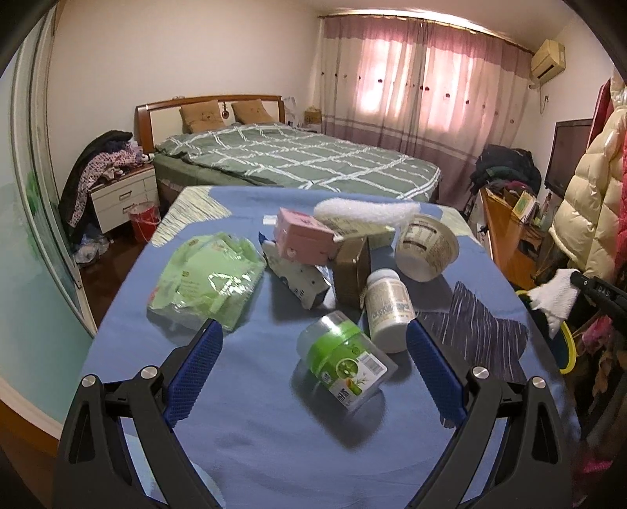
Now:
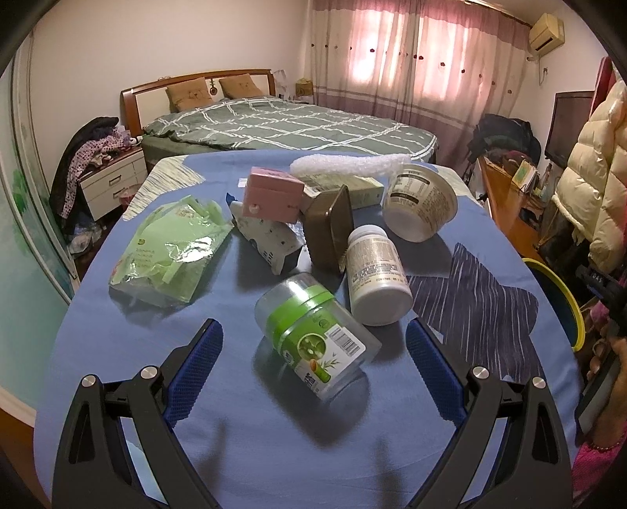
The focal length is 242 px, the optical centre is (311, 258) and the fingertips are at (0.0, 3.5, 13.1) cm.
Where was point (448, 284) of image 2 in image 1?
[449, 317]
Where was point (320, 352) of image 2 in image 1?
[354, 372]
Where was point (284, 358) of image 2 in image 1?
[321, 378]
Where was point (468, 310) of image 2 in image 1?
[465, 339]
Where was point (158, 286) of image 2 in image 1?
[205, 315]
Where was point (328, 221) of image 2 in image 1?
[355, 269]
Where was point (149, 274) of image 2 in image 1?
[196, 304]
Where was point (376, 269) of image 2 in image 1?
[392, 308]
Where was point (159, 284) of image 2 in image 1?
[206, 313]
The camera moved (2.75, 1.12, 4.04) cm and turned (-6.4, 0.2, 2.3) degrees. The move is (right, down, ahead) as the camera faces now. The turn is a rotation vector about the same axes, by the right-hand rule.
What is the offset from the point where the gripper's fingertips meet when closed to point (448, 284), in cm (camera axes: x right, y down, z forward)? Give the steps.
Match in image 1: (449, 317)
Lens distortion: too large to triangulate
Estimated depth ≈ 22.4 cm
Right of the camera ≈ 14.5 cm
Down from the camera ≈ 2.8 cm
Offset = (right, down, depth) − fingertips = (14.5, 2.8, 22.4) − (0.0, 3.5, 13.1) = (14.5, -0.7, 9.3) cm
Would closing now pinch that exact spot? no
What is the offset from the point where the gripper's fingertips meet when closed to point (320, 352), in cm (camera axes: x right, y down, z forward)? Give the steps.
Match in image 1: (354, 372)
Lens distortion: too large to triangulate
Estimated depth ≈ 12.2 cm
Right of the camera ≈ 0.5 cm
Down from the camera ≈ 5.0 cm
Offset = (right, down, depth) − fingertips = (0.5, 5.0, 12.2) − (0.0, 3.5, 13.1) = (0.5, 1.5, -0.9) cm
Would closing now pinch that exact spot? maybe
